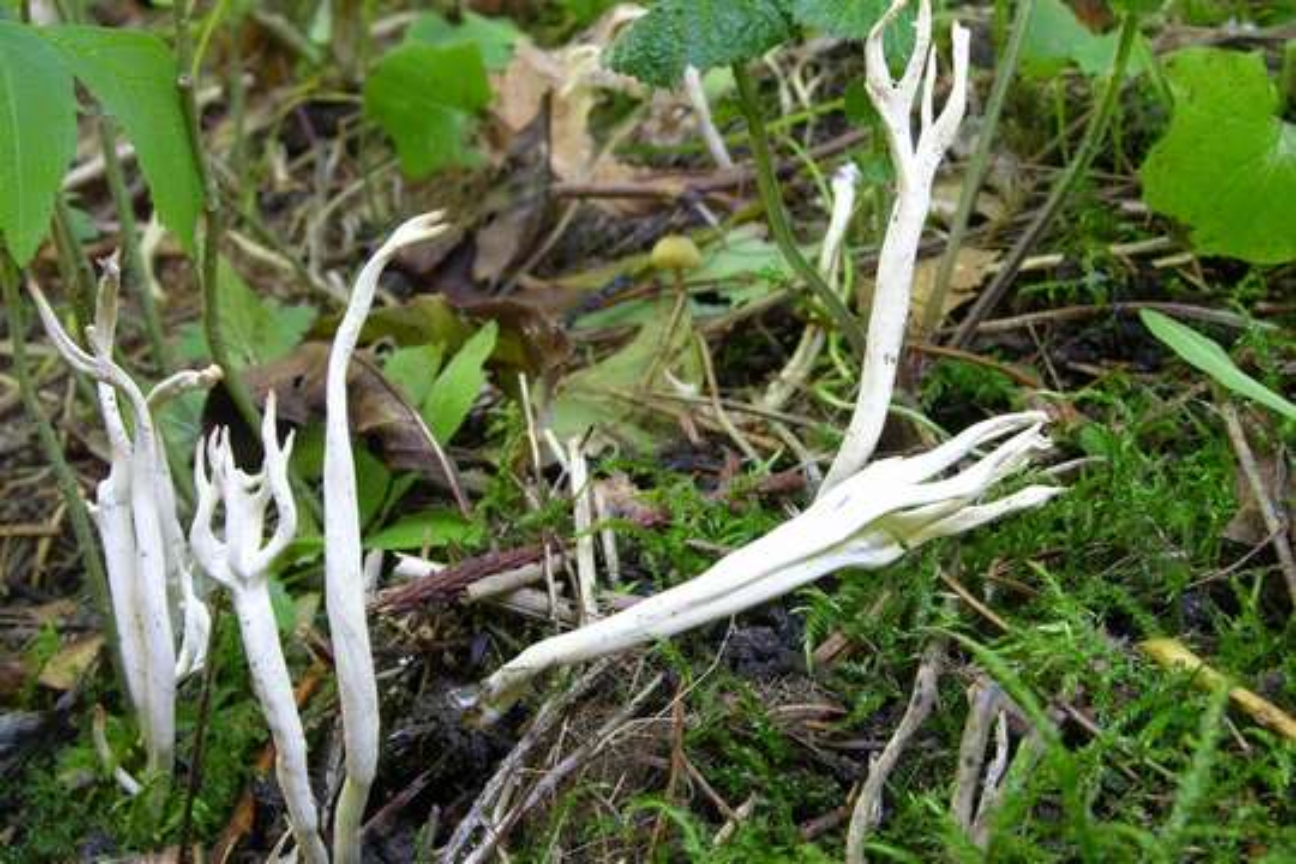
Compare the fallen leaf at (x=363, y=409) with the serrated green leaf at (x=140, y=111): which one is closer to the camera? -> The serrated green leaf.
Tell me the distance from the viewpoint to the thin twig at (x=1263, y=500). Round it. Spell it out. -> Twenty-seven centimetres.
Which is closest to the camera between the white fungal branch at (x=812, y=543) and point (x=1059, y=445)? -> The white fungal branch at (x=812, y=543).
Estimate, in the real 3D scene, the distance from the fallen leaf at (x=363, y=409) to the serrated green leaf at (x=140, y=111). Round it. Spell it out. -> Seven centimetres.
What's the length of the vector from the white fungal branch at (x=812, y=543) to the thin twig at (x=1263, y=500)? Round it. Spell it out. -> Six centimetres.
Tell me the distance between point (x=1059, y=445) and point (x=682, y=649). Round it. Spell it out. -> Six centimetres.
